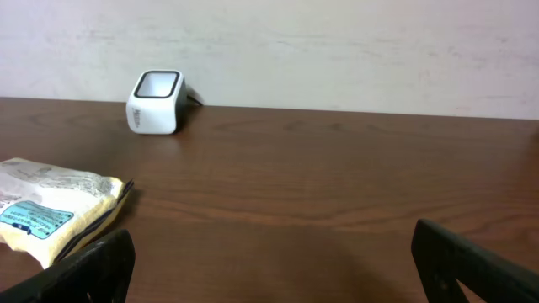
Prompt: Distance, please: fingertips to the scanner at (156,101). Reply in plain English.
Response: Approximately 436 millimetres.

